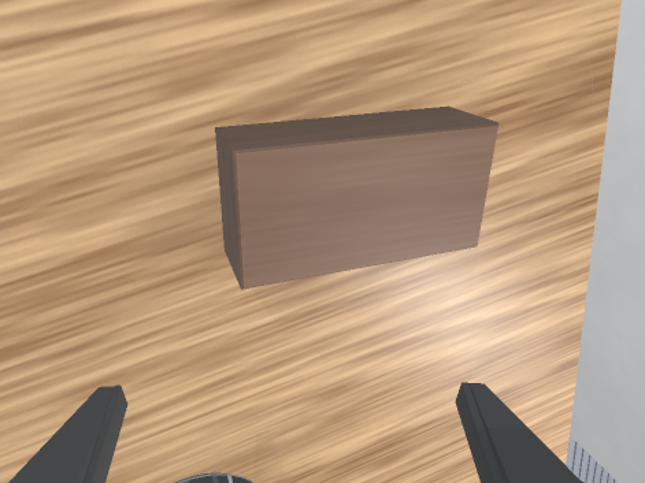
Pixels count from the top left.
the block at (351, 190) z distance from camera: 167 mm
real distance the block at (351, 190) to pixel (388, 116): 39 mm
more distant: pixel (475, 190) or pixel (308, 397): Pixel (308, 397)
